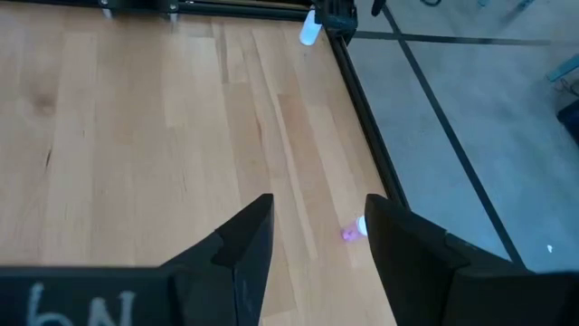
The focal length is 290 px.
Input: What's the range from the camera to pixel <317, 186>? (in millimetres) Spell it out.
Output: Four hundred sixty-four millimetres.
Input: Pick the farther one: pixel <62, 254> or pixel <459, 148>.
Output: Pixel <459, 148>.
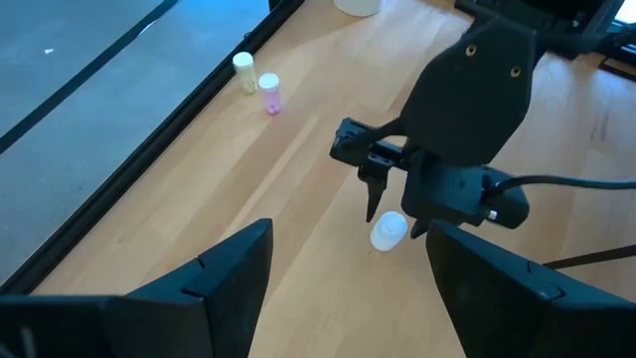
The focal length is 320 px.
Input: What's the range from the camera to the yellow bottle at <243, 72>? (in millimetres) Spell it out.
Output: Four hundred fifty-nine millimetres.
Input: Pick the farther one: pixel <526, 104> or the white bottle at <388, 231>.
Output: The white bottle at <388, 231>.
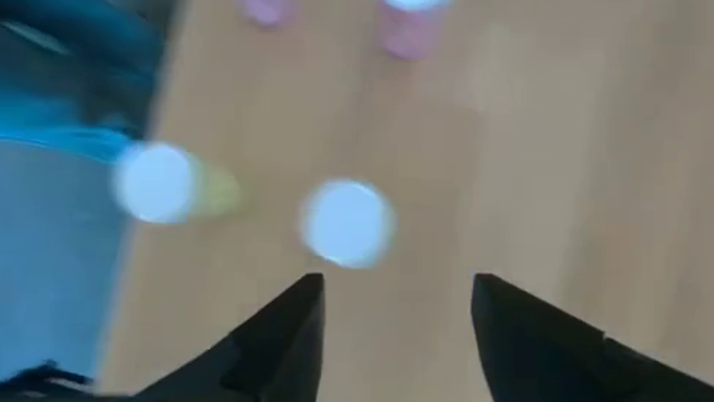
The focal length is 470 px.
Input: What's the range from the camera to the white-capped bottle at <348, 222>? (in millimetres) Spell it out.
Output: One hundred forty-nine millimetres.
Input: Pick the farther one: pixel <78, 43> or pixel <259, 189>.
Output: Pixel <78, 43>.
